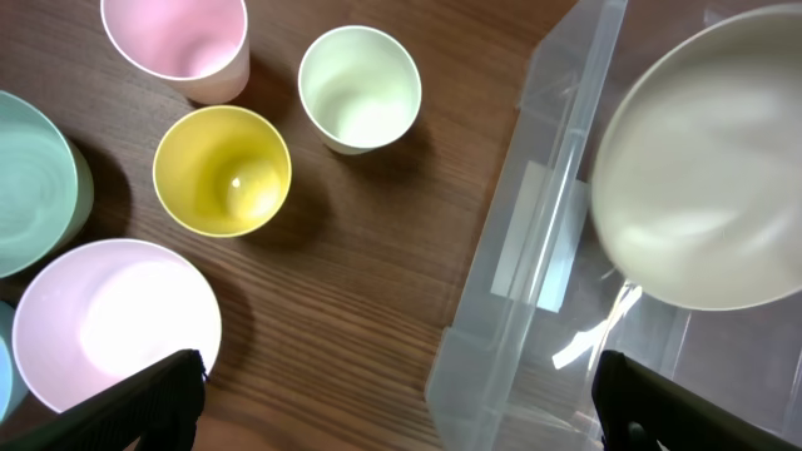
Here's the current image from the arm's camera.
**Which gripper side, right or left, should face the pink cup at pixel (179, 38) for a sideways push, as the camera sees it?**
left

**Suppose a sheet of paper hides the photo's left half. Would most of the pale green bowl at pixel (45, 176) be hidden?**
yes

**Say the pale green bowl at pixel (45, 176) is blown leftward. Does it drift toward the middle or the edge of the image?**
the edge

